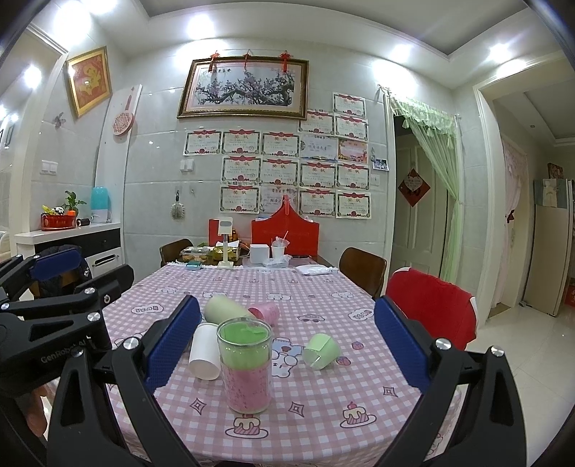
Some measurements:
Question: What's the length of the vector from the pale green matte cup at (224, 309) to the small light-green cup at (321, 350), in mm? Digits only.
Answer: 224

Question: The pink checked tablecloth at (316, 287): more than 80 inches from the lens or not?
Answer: No.

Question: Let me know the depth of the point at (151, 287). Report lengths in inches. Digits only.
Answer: 26.3

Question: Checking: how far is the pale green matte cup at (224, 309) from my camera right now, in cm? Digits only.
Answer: 44.7

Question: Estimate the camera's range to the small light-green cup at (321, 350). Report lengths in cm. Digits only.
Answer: 34.3

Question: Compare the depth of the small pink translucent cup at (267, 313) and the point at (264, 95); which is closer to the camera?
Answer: small pink translucent cup at (267, 313)

